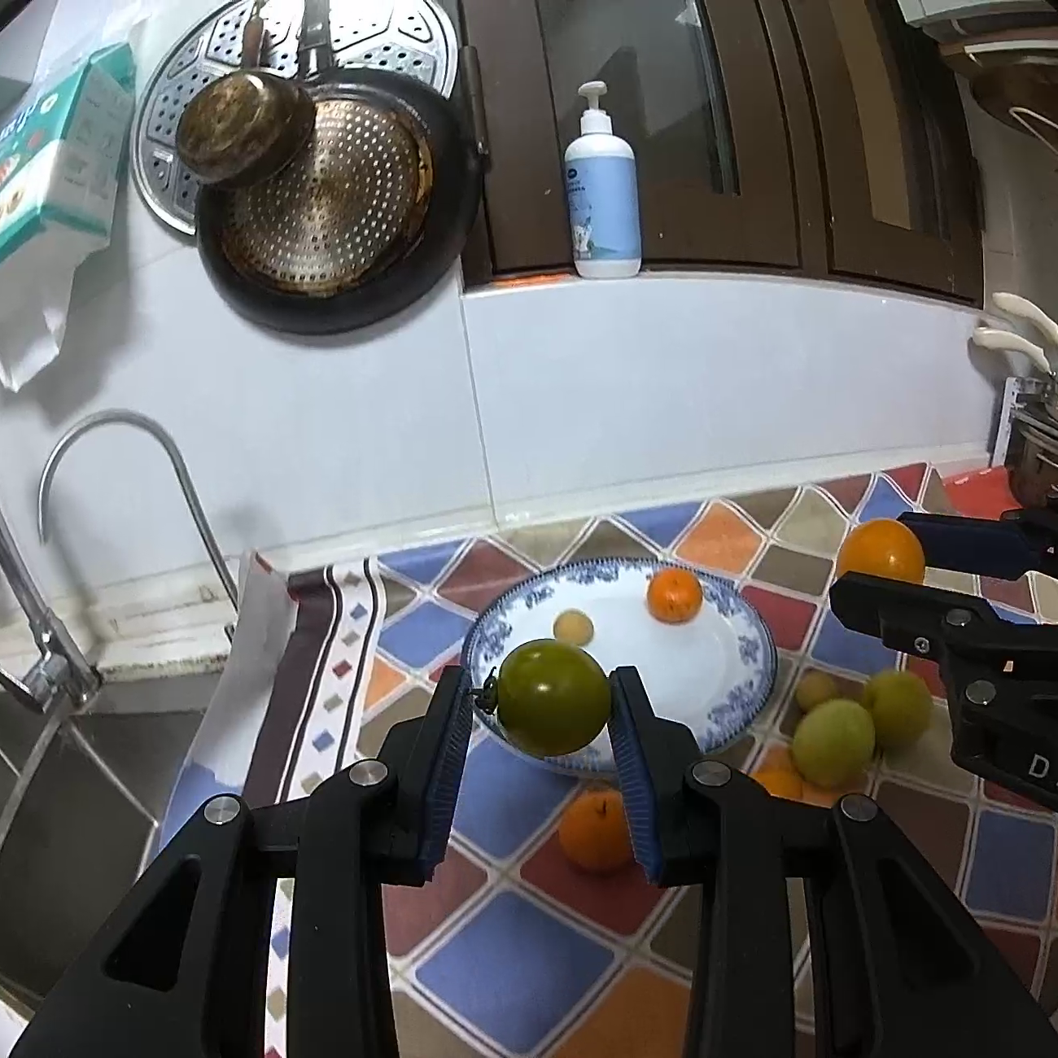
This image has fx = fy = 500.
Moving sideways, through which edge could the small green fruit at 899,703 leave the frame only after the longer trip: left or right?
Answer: left
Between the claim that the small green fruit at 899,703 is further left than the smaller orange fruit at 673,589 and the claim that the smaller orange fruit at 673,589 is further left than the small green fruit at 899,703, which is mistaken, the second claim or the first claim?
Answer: the first claim
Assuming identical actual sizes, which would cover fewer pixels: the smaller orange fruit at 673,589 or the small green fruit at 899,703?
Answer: the smaller orange fruit
